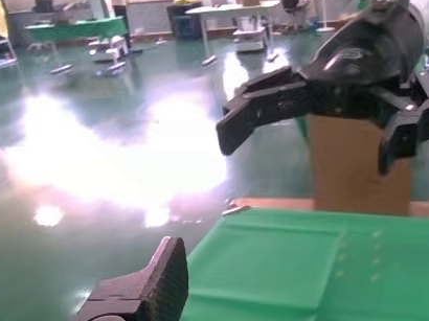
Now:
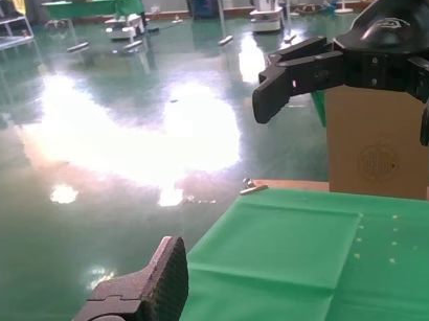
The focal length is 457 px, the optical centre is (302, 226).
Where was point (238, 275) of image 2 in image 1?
[221, 297]
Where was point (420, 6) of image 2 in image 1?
[381, 37]
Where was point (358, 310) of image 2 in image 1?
out of view
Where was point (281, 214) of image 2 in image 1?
[265, 234]
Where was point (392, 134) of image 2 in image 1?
[374, 151]
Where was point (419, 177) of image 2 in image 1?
[401, 193]
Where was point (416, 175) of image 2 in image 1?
[398, 191]
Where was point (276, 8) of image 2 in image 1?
[259, 28]
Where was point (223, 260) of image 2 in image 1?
[206, 282]
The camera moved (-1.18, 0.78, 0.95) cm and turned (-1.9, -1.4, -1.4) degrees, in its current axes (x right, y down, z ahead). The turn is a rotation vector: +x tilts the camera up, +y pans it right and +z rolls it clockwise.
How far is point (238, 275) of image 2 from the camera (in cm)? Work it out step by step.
Match in image 1: (221, 297)
Lens distortion: small
Corrected for the turn = (221, 297) rotated by (1.9, 1.4, 1.4) degrees = (231, 279)
Parallax in x = 231 − 238 = -7 px, too small to triangulate
Estimated depth ≈ 78.2 cm
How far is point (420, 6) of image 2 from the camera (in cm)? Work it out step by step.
Match in image 1: (381, 37)
Lens distortion: small
Corrected for the turn = (381, 37) rotated by (1.9, 1.4, 1.4) degrees = (399, 20)
Parallax in x = 399 − 420 = -21 px
Pixels from centre = 399 − 302 = 97 px
Depth = (focal length × move right − pixels from centre × move ahead) / parallax = (457 × (-1.18) − 97 × 0.95) / (-21) = (-539.26 − 92.15) / (-21) = -631.41 / (-21) = 30.1 cm
